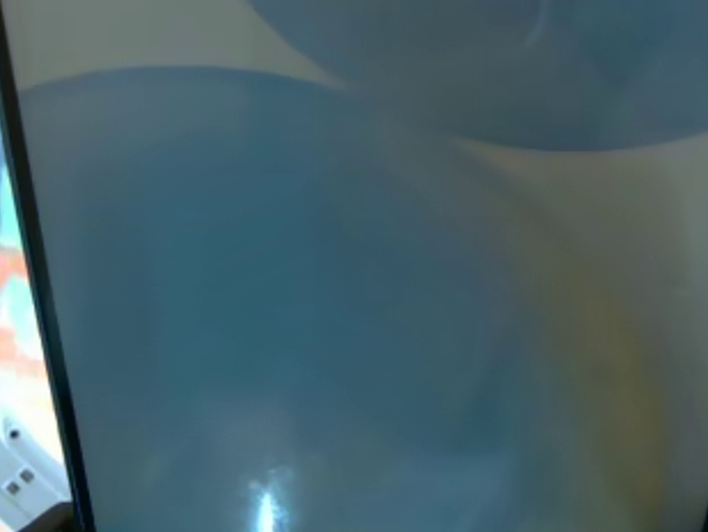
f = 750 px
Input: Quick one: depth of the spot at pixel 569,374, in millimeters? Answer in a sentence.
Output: The estimated depth of the spot at pixel 569,374 from the camera is 78 mm.
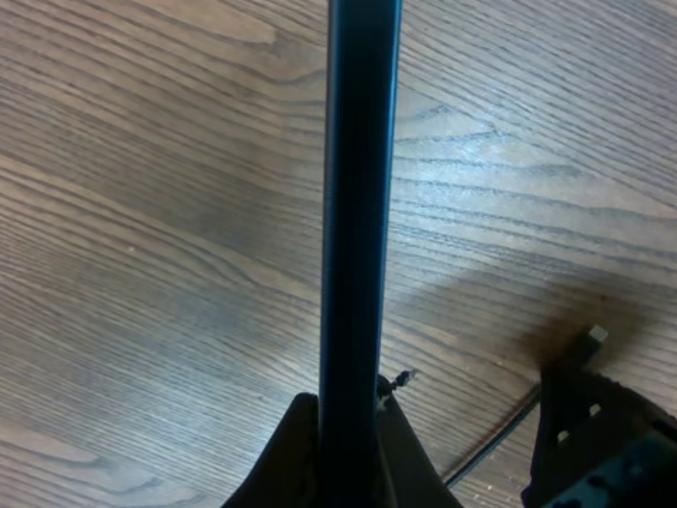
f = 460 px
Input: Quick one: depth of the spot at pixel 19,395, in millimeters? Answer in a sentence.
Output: The estimated depth of the spot at pixel 19,395 from the camera is 282 mm.
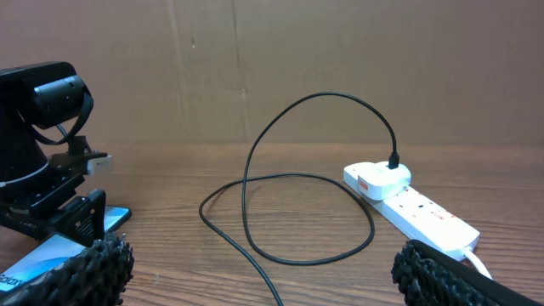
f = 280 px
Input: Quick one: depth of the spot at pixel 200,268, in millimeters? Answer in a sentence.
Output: The estimated depth of the spot at pixel 200,268 from the camera is 325 mm.
